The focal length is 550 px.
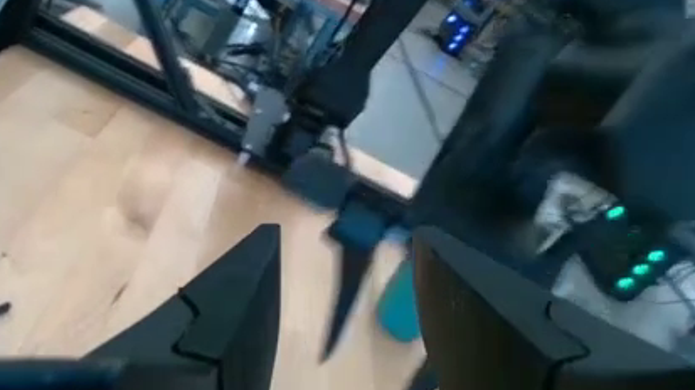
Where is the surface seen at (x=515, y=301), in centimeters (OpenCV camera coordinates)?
(2.2, 1.4, 7.6)

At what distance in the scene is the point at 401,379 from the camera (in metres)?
0.538

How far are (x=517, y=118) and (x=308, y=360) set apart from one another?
0.314 meters

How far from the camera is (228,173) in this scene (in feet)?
2.090

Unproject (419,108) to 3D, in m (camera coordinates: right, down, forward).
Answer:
(0.563, -0.689, 4.332)

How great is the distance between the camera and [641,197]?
20.0 centimetres

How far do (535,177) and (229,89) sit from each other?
2.035 ft

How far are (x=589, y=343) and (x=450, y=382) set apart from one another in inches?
1.19

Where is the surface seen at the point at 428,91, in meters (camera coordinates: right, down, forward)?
(0.696, -0.908, 4.787)

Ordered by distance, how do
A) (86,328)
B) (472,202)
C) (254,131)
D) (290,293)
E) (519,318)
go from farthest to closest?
(254,131)
(290,293)
(86,328)
(472,202)
(519,318)

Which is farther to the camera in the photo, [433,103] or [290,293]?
[433,103]

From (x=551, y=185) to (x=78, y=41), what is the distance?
0.607 m

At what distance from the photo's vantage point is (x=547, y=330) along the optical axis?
6.9cm

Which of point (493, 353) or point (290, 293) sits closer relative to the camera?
point (493, 353)

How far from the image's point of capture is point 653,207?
20.3 centimetres

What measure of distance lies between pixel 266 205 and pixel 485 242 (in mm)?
394

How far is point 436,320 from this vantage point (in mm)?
96

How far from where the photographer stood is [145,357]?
0.058 m

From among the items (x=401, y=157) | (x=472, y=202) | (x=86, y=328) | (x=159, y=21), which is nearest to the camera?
(x=472, y=202)

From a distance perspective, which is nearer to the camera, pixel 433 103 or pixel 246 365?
pixel 246 365

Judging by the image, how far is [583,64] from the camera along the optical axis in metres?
0.234

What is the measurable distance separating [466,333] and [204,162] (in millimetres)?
576

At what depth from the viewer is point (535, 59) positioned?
0.827 feet
